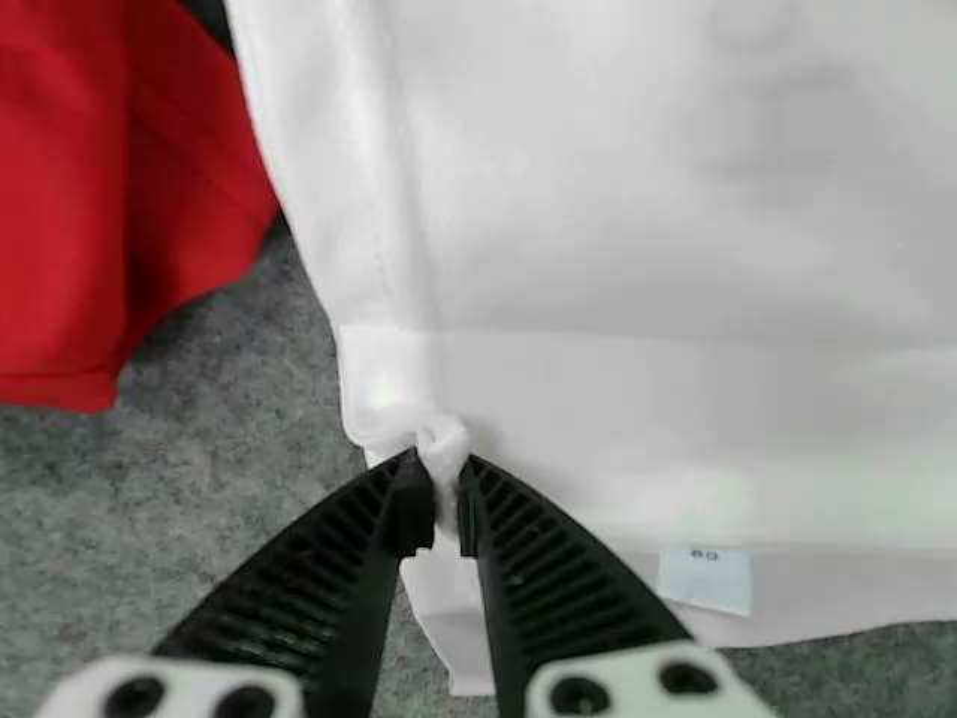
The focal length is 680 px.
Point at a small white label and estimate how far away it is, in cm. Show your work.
Location: (703, 576)
Edge pixels: (657, 583), (751, 583)
Size in the image = 751 - 657 = 94 px
True size: about 1.9 cm
Depth = focal length * true size / size in the image = 680 * 1.9 / 94 = 13.7 cm
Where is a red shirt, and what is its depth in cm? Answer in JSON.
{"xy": [103, 195], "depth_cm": 9.4}
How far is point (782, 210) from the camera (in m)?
0.12
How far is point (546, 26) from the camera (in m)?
0.11
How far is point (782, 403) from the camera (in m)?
0.13
